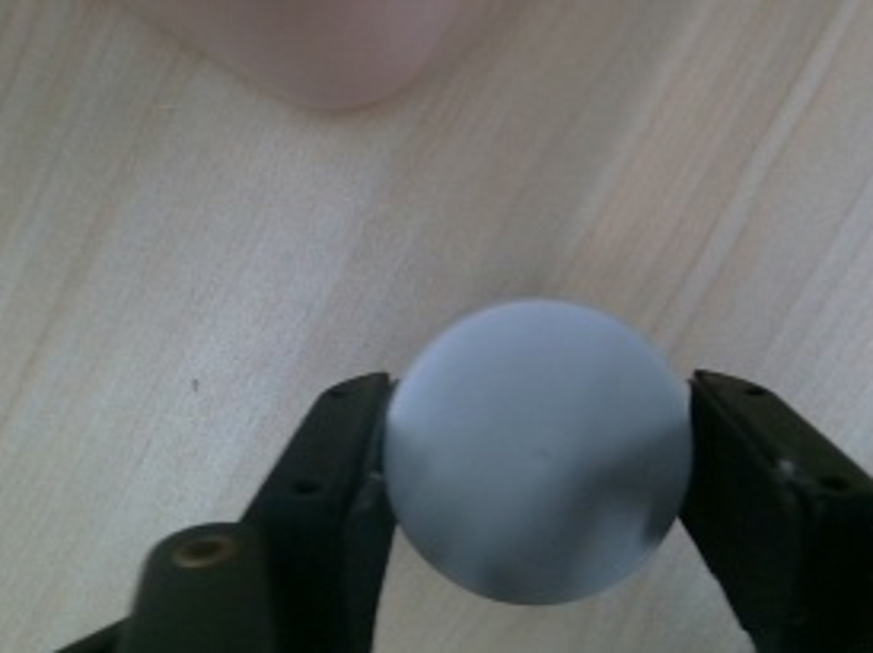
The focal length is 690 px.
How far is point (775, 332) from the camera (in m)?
0.15
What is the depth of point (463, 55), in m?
0.14
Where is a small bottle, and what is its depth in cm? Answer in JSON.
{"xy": [332, 55], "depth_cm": 13.3}
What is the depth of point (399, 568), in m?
0.15
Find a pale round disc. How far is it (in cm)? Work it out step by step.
Position in the image: (536, 422)
Opposite edges: (430, 560), (646, 344)
Size in pixels = sqrt((646 - 430)^2 + (560 - 344)^2) = 305 px
Actual size: about 3.9 cm
Distance = focal length * actual size / size in pixels = 690 * 3.9 / 305 = 8.8 cm
